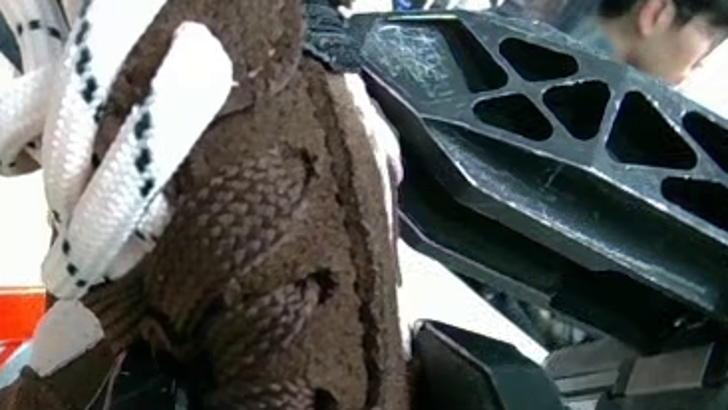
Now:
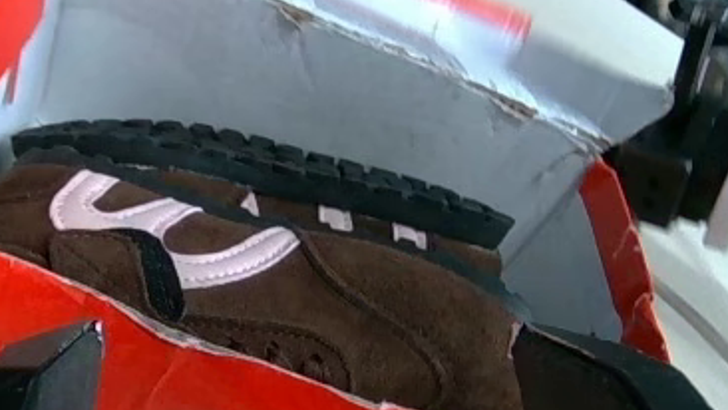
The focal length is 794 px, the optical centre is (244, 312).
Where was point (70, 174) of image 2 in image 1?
moved
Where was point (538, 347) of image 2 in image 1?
on the gripper
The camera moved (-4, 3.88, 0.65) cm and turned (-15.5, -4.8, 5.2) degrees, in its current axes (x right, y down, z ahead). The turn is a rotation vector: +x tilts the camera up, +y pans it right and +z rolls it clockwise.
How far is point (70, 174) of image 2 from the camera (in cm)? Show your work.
Match in image 1: it moved, so can't triangulate
Depth ≈ 21.1 cm
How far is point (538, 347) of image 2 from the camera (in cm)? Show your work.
Match in image 1: it moves with the camera, so can't triangulate
Depth ≈ 9.9 cm
